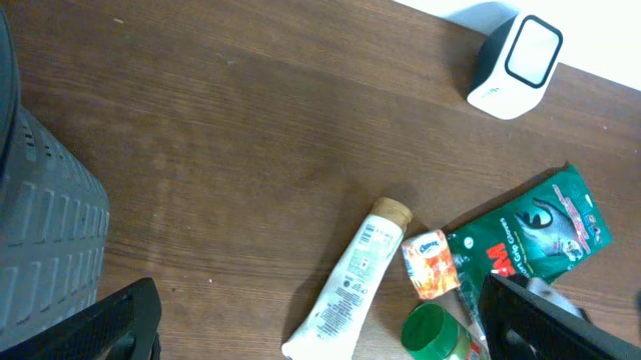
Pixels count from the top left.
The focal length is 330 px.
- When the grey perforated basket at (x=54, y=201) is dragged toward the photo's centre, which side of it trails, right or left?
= left
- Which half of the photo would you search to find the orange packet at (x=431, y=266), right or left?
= right
